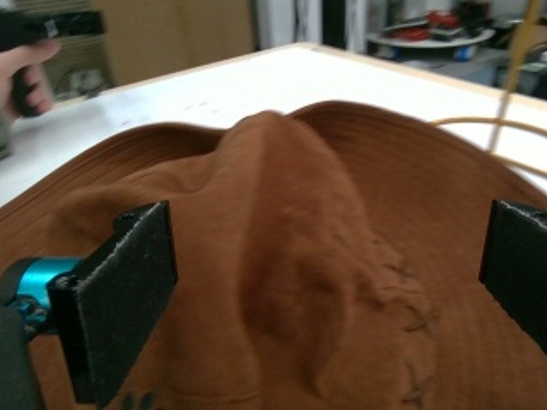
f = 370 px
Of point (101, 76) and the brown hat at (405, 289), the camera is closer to the brown hat at (405, 289).
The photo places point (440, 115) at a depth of 40 centimetres.
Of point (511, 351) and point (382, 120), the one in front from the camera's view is point (511, 351).
